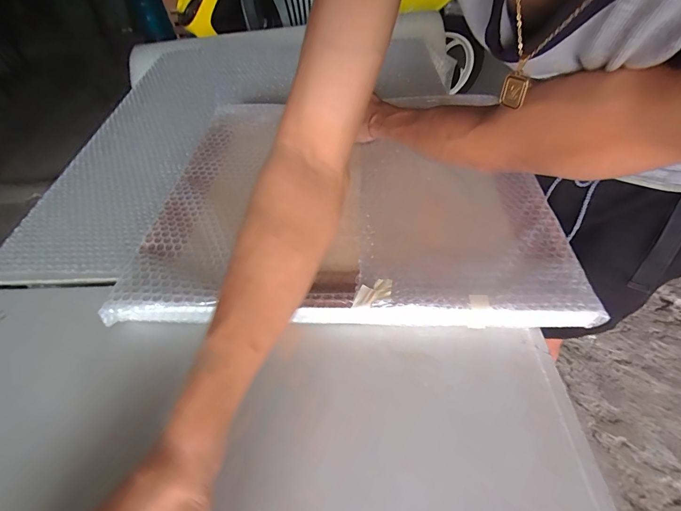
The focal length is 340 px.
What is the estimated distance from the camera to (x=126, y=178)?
569 mm

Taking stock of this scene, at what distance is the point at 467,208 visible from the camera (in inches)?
17.48

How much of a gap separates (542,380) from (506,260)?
0.124m

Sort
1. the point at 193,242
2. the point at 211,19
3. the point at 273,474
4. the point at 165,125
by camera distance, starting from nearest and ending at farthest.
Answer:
the point at 273,474 → the point at 193,242 → the point at 165,125 → the point at 211,19

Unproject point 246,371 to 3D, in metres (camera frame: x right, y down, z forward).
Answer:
(-0.067, 0.082, 0.240)

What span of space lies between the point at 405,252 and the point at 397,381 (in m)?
0.142

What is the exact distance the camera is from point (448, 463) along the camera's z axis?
0.985 feet

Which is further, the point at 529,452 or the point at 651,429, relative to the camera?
the point at 651,429

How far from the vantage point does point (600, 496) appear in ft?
0.874

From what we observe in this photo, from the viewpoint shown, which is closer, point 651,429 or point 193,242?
point 193,242

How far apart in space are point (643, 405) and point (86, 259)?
55.86 inches

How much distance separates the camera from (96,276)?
1.449 ft

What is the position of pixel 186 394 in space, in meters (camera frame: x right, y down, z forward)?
(-0.100, 0.090, 0.220)

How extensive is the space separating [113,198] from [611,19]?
0.618m

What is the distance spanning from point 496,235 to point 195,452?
36.8 cm

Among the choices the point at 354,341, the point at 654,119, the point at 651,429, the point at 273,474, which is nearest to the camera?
the point at 654,119

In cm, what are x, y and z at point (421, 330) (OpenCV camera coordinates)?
(8.7, 8.0, 36.3)

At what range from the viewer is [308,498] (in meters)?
0.285

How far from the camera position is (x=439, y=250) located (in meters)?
0.395

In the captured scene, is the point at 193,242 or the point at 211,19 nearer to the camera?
the point at 193,242

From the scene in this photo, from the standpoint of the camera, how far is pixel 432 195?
46.5cm

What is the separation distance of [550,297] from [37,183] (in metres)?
2.844

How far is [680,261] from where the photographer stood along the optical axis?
406mm
